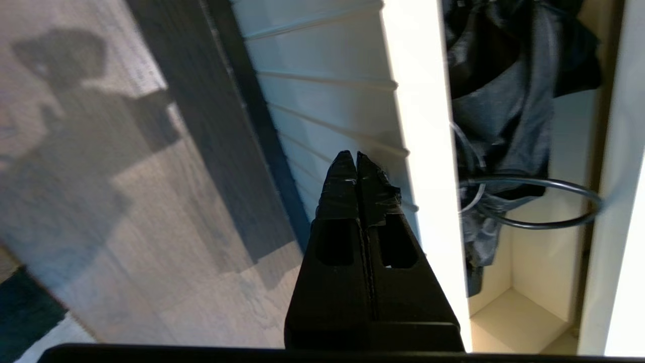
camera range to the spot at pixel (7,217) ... 385 millimetres
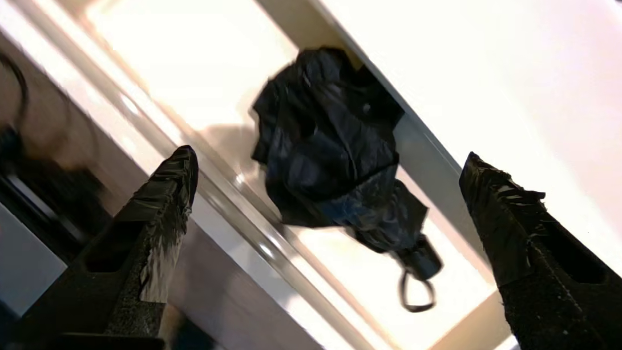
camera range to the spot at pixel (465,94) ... 272 millimetres
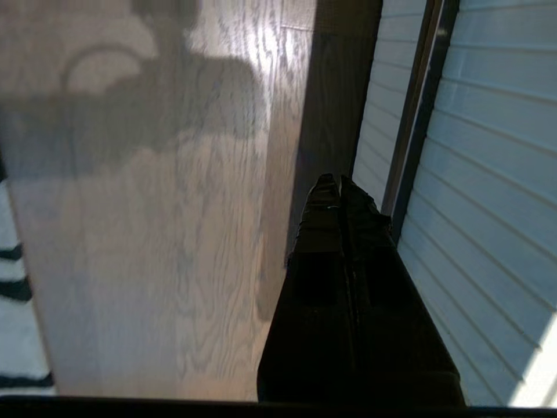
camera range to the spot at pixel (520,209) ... 177 millimetres
